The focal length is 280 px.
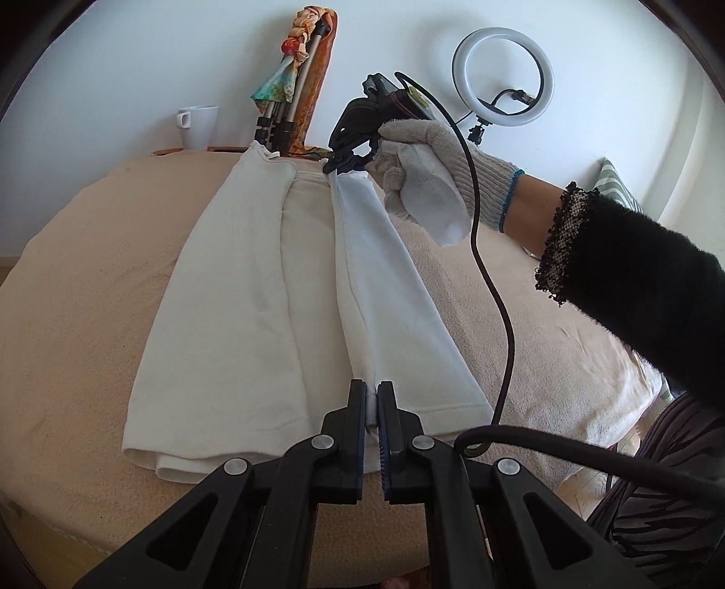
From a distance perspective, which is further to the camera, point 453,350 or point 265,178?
point 265,178

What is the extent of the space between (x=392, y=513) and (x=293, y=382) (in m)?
0.086

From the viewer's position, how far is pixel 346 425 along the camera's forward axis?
8.8 centimetres

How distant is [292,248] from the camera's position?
0.713 ft

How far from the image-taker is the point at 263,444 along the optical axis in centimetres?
11.2

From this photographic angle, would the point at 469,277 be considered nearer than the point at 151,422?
No

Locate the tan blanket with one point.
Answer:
[91, 289]

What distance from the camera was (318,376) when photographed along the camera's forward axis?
15.2 cm

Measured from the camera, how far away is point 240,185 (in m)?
0.264

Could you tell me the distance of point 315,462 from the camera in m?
0.068

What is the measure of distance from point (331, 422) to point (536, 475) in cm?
15.8

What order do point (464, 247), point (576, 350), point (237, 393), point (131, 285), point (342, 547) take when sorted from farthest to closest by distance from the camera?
point (464, 247) → point (576, 350) → point (131, 285) → point (237, 393) → point (342, 547)

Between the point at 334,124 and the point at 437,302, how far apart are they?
47.9 centimetres

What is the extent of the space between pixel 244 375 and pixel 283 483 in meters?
0.088

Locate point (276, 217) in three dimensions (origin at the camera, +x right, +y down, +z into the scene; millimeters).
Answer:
(-81, -88, 232)

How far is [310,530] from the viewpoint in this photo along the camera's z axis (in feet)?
0.160

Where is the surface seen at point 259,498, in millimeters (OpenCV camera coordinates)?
(-29, 51, 60)

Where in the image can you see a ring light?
[503,74]

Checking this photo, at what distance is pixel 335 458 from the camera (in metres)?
0.073
